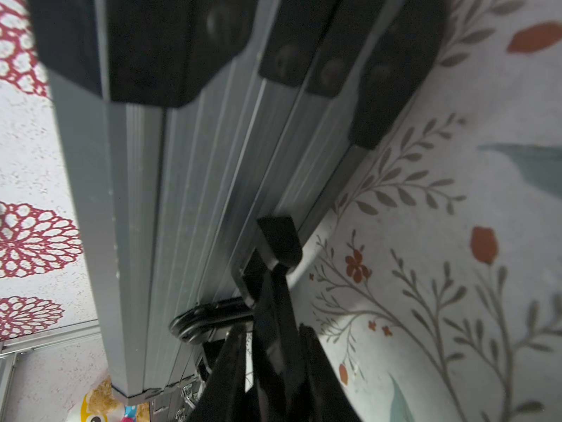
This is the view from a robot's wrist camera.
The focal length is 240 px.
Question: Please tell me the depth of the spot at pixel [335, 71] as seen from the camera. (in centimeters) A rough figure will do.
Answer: 6 cm

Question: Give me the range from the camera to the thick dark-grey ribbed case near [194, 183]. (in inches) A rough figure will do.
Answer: 3 in

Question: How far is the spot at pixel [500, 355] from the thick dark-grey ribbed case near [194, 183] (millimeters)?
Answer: 99 mm

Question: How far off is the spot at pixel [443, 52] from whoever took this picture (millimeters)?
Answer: 76 mm

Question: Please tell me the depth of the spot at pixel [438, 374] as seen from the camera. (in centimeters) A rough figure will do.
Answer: 8 cm

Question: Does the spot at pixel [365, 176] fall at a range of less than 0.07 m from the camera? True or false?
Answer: false

